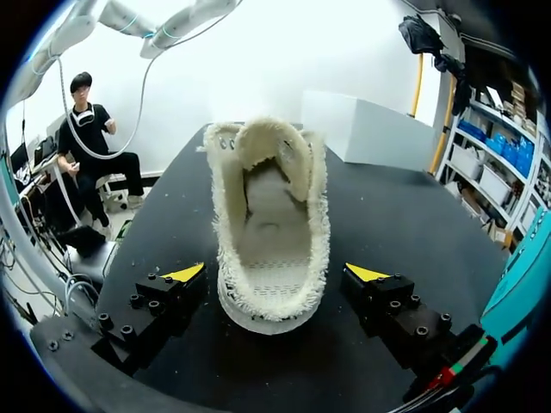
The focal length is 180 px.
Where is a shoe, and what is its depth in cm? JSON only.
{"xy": [267, 163], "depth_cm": 17.0}
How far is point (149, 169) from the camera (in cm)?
154.7
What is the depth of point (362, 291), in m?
0.08
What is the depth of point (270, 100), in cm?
134.9
